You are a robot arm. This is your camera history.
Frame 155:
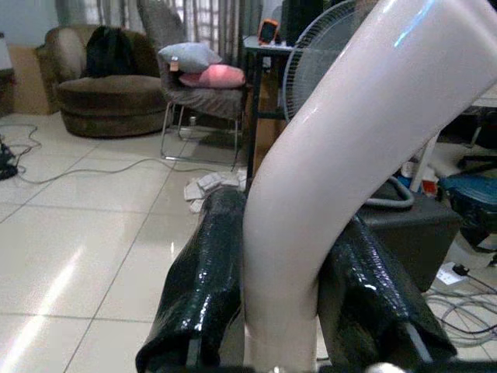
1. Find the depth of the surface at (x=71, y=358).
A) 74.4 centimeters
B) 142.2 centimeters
A) 74.4 centimeters
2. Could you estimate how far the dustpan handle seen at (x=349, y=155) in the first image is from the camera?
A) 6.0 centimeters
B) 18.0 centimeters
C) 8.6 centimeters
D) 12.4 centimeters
A) 6.0 centimeters
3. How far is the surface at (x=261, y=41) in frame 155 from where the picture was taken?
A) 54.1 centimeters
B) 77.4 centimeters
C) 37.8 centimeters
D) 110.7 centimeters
D) 110.7 centimeters
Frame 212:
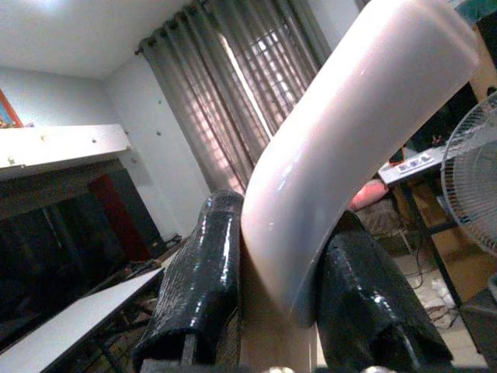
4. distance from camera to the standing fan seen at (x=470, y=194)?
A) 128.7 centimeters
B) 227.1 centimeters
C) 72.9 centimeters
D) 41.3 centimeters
C) 72.9 centimeters
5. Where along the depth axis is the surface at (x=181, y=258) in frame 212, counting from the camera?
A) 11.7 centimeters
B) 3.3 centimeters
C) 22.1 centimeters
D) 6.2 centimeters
D) 6.2 centimeters
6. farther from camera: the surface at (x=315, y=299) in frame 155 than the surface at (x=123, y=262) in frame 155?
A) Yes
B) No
B) No
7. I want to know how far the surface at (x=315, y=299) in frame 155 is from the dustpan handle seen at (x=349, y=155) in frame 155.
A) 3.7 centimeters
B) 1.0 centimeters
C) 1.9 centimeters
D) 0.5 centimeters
A) 3.7 centimeters
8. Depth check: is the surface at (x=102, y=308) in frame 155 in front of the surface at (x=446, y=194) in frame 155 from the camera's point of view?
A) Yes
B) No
A) Yes
